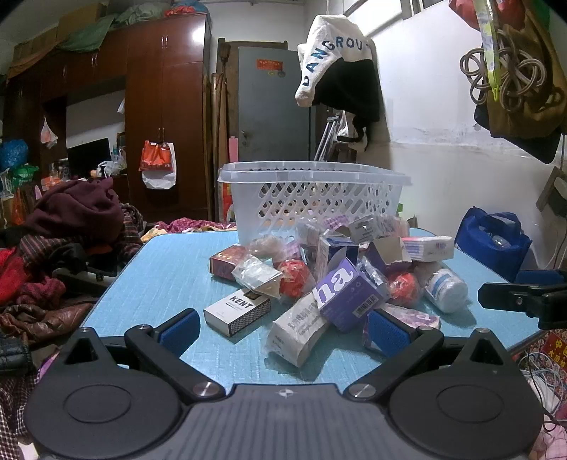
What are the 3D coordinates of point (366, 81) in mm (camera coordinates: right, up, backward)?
(464, 949, -1202)

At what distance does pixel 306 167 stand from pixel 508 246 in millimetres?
651

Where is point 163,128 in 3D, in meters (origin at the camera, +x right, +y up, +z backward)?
(-1.094, 1.117, -2.048)

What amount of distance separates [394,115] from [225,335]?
4.475ft

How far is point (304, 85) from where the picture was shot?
3.725ft

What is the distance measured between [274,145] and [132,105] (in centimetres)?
152.1

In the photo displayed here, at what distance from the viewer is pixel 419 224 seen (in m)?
1.11

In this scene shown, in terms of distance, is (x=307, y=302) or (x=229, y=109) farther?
(x=229, y=109)

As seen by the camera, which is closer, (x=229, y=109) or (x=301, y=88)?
(x=301, y=88)

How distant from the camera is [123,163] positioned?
216.6cm

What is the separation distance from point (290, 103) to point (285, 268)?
8.905ft

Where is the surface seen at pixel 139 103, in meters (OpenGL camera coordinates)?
(-1.328, 1.361, -1.892)

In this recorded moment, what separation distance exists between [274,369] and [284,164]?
409 millimetres

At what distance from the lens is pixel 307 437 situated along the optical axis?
1.84 inches

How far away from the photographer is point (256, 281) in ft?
0.86

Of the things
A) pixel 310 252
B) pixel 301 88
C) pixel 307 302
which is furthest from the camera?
pixel 301 88

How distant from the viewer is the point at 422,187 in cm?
105.3

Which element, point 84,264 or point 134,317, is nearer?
point 134,317

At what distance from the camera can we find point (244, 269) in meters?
0.29

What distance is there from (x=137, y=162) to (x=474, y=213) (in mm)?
2550

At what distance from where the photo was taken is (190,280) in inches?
12.96

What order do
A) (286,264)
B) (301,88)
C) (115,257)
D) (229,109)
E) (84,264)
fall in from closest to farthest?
(286,264)
(84,264)
(115,257)
(301,88)
(229,109)

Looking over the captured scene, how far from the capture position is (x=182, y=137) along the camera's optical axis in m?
2.12
